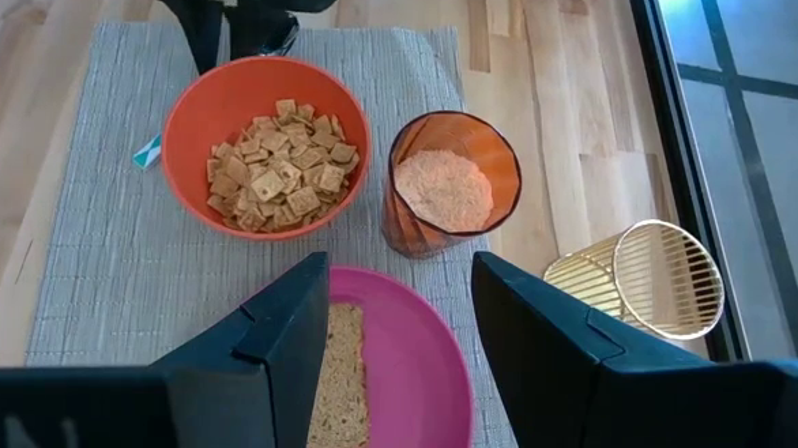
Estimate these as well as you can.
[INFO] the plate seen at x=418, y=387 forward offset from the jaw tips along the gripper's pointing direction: 167 millimetres
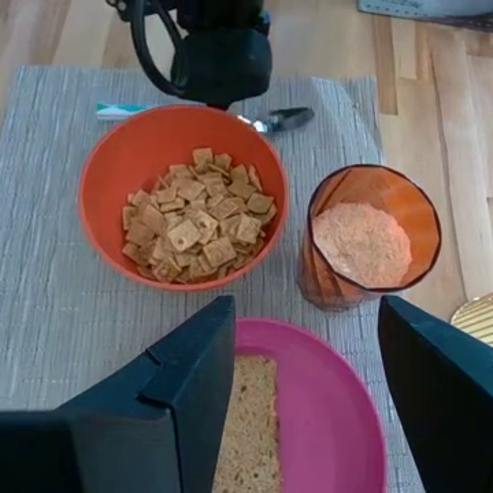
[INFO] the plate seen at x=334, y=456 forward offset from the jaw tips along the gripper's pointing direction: 159 millimetres
